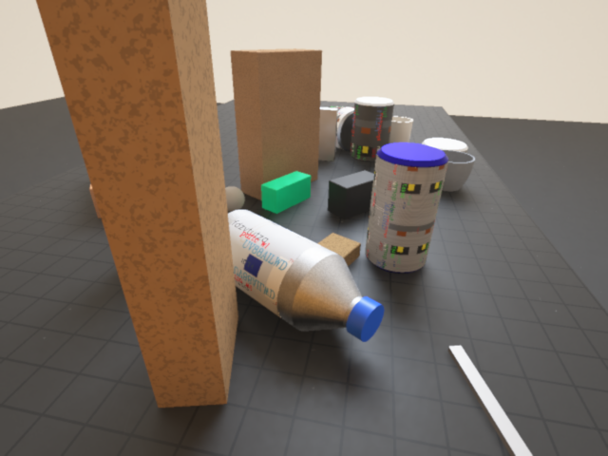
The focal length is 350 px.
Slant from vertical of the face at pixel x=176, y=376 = 0 deg
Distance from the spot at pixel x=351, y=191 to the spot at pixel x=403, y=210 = 13.4cm
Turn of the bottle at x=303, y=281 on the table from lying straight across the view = 43 deg
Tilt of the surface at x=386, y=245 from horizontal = 90 deg
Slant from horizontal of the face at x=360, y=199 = 90 deg
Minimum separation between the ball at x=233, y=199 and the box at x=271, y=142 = 3.1cm
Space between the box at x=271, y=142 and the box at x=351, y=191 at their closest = 8.6cm
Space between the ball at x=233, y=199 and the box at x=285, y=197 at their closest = 2.4cm
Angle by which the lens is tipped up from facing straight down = 61 deg
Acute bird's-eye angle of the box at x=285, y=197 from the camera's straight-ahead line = 39 deg
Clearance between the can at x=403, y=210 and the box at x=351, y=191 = 6.8cm
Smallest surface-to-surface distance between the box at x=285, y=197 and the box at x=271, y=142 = 1.1cm
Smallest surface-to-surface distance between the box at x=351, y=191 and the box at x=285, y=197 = 4.6cm
